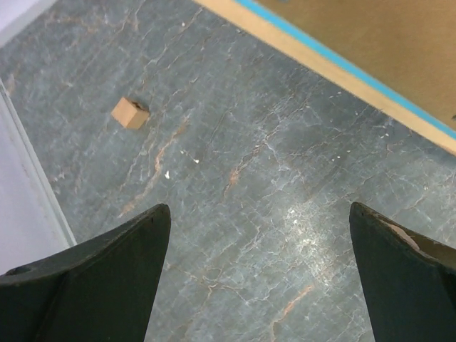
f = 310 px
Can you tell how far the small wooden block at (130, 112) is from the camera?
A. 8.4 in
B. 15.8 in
B.
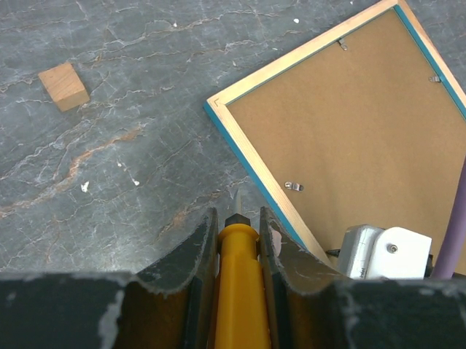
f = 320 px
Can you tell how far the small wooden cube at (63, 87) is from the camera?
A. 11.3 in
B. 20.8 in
A.
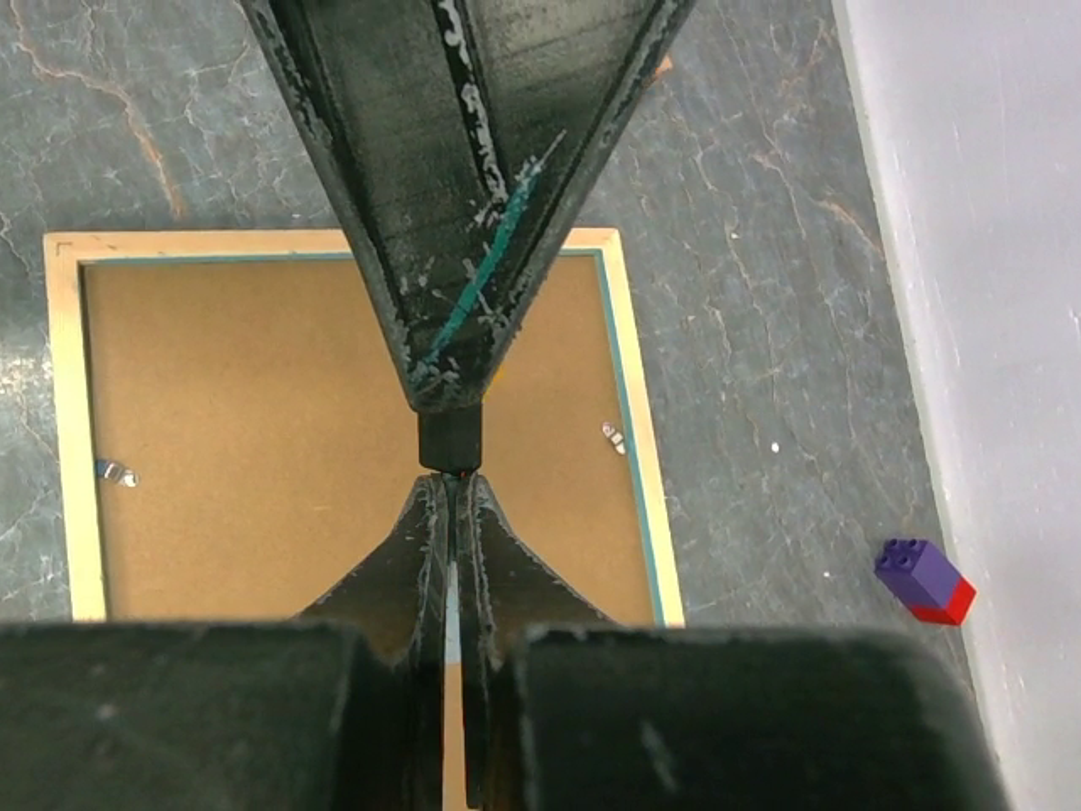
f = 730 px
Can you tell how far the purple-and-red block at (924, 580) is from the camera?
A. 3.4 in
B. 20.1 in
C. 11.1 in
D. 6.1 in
B.
